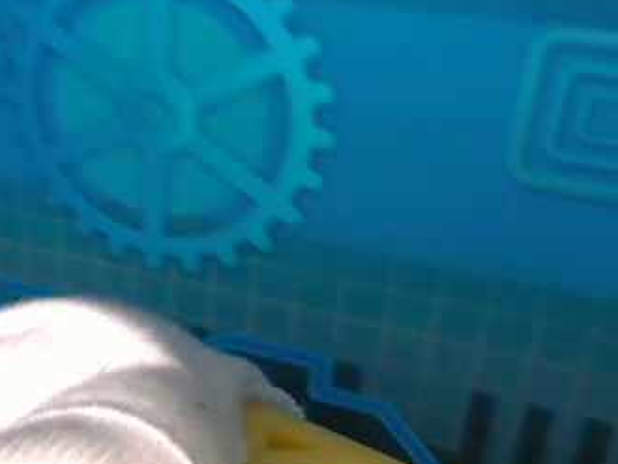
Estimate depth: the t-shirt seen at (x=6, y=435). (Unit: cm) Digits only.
6.6

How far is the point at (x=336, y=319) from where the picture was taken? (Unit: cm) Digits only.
62.8

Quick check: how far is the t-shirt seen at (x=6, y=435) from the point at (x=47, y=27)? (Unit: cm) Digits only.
56.6

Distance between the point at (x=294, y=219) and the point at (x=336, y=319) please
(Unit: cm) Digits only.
9.4

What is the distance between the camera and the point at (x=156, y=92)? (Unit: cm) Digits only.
57.5

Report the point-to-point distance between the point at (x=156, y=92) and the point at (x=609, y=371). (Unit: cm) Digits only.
40.7

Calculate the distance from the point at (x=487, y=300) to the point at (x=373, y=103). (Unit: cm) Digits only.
17.6

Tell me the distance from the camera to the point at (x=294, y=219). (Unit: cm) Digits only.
59.7

